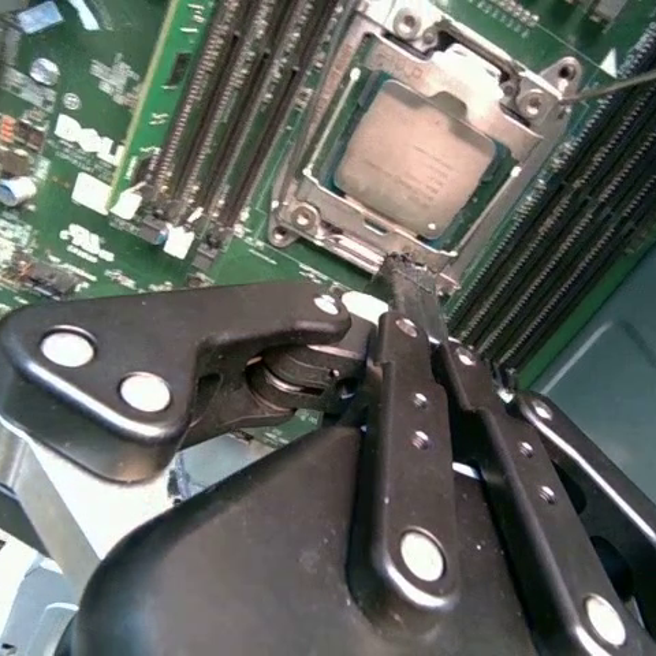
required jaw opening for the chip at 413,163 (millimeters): 44
